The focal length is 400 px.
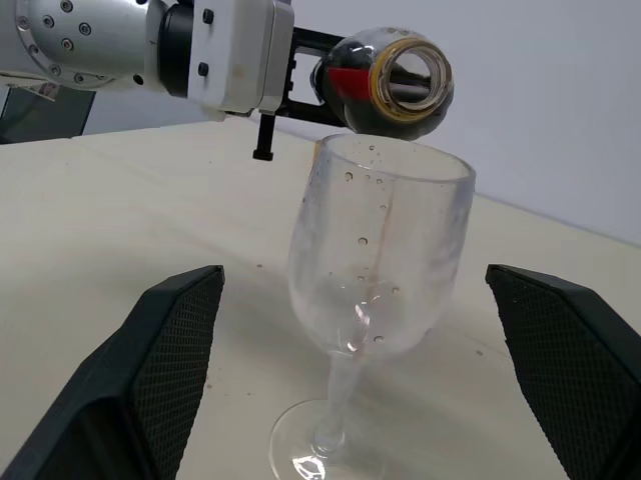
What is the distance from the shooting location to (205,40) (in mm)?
167

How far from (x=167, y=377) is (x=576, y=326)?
7.2cm

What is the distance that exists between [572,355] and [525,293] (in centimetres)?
1.8

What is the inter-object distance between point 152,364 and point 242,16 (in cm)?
14.0

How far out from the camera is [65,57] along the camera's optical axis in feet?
0.664

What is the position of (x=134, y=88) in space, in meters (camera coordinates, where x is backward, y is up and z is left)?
(-0.217, 0.083, 0.099)

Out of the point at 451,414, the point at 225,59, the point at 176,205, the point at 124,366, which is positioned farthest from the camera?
the point at 176,205

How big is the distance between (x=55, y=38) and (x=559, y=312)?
0.242 m

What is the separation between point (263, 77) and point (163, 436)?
0.482 feet

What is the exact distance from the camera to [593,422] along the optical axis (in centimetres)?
6.6

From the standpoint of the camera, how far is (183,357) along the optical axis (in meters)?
0.075

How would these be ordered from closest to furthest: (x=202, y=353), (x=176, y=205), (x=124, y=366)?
(x=124, y=366), (x=202, y=353), (x=176, y=205)

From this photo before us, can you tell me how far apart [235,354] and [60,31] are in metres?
0.204

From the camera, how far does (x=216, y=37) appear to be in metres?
0.162

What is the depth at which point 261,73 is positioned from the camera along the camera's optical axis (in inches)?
6.65

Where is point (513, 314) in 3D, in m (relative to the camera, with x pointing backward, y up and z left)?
(-0.092, -0.017, -0.046)

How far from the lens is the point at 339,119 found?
198 mm

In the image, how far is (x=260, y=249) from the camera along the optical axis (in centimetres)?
38.6

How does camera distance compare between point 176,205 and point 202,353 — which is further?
point 176,205

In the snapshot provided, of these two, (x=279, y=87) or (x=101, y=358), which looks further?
(x=279, y=87)

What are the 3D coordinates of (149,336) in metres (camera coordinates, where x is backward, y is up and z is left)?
(-0.065, -0.016, 0.027)

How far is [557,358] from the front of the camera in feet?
0.246

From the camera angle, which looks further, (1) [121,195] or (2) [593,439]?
(1) [121,195]
